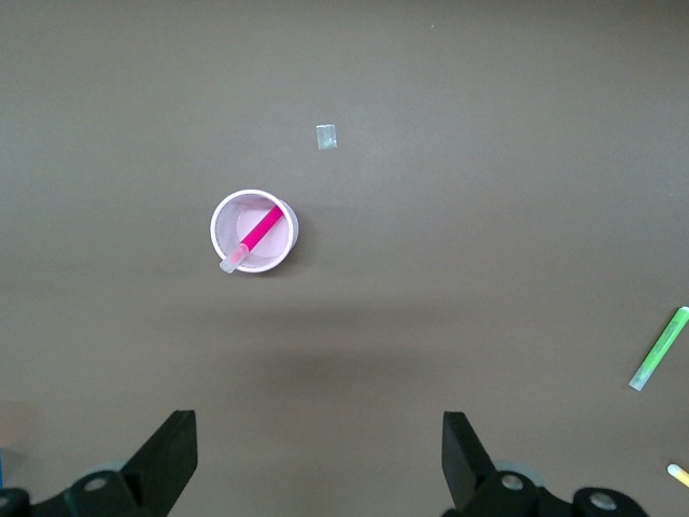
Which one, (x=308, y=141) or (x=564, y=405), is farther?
(x=564, y=405)

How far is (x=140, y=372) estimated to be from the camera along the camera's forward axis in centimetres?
56.4

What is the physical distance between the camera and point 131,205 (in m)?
0.533

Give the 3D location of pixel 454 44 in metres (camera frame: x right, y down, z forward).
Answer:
(0.132, -0.270, 0.511)

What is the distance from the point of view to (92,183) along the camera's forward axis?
52.8 centimetres

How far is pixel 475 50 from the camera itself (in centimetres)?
51.3

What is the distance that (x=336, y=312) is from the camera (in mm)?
557

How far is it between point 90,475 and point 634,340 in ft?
2.165

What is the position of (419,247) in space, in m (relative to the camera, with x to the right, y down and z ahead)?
(0.093, -0.021, 0.547)

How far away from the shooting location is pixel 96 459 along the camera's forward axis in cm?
58.1

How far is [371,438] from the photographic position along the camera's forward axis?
22.97 inches

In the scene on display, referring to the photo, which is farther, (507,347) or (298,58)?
(507,347)

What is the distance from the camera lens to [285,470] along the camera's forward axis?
1.930 feet

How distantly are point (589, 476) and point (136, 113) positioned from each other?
2.608ft

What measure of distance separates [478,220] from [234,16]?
39.5 cm

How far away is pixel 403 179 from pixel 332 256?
5.32 inches

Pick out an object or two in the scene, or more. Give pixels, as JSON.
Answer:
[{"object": "pink cup", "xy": [282, 254]}]
